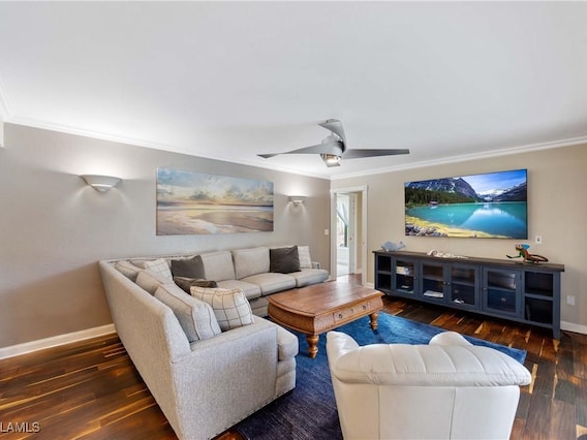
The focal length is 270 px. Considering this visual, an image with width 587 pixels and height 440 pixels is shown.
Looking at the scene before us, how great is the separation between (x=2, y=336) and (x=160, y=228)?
5.80 ft

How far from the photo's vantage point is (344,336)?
152 cm

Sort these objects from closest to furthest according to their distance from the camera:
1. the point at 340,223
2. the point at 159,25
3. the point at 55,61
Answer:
the point at 159,25 → the point at 55,61 → the point at 340,223

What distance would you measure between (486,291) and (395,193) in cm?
213

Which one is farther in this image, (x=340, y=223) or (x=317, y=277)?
(x=340, y=223)

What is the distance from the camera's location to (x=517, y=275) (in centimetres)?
326

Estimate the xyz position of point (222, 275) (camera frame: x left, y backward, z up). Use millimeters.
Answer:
(1004, -3841, -791)

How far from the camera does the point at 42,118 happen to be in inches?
110

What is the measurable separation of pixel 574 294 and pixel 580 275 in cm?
25

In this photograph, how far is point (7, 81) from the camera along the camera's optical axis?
208 cm

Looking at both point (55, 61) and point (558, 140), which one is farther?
point (558, 140)

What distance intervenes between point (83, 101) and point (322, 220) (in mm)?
4421

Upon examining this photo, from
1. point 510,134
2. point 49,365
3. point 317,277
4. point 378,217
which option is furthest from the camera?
point 378,217

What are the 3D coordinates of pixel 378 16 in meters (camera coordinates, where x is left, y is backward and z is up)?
(-0.43, -1.34, 1.03)

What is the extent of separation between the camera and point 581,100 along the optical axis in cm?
220

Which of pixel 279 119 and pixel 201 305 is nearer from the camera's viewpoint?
pixel 201 305

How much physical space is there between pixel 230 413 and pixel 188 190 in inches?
116

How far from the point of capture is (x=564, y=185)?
3258 millimetres

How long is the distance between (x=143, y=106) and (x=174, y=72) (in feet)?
2.55

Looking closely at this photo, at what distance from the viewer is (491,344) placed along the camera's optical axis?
287cm

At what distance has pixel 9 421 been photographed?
1.87 meters

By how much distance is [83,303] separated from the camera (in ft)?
10.2

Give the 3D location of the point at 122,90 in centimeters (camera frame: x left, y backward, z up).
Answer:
(136, -217, 104)
